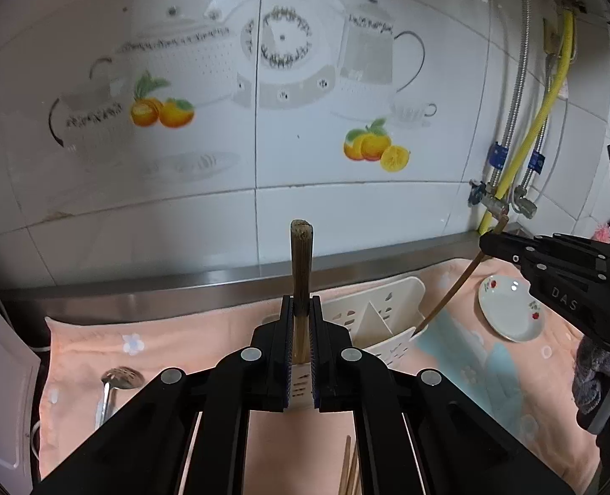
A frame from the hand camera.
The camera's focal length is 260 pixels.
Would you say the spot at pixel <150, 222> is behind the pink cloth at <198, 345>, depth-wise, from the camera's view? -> No
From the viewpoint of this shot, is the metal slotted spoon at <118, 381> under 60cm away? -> Yes
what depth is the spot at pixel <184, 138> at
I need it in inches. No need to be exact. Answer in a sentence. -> The spot at pixel <184, 138> sits 9in from the camera.
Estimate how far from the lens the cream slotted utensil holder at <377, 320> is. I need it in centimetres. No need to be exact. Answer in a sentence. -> Seen from the camera, the cream slotted utensil holder at <377, 320> lies at a depth of 29cm.
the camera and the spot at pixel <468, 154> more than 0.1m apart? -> Yes
